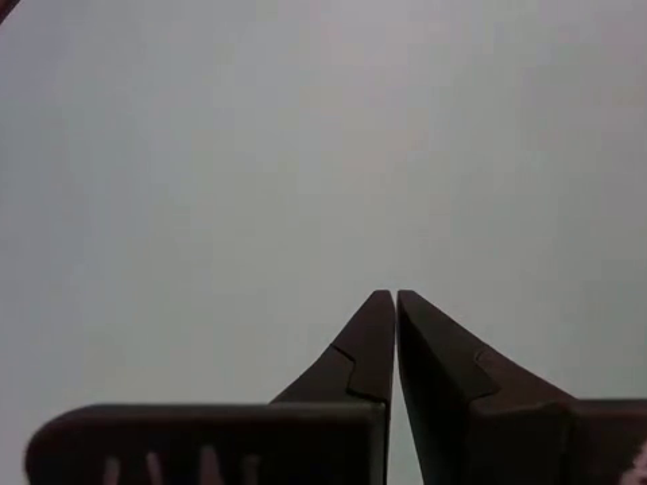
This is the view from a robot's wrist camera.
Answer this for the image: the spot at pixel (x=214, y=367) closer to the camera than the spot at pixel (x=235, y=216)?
yes
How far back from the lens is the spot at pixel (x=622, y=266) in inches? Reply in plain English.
In camera coordinates, the spot at pixel (x=622, y=266) has a depth of 7.7 inches.
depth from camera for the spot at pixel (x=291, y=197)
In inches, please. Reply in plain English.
Relative to the camera, the spot at pixel (x=291, y=197) sits at a depth of 9.1 inches.
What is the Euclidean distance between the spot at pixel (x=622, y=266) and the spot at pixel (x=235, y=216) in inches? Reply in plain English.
The direct distance between the spot at pixel (x=622, y=266) and the spot at pixel (x=235, y=216) works out to 7.5 inches.
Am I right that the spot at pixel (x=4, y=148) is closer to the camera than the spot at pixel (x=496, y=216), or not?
no
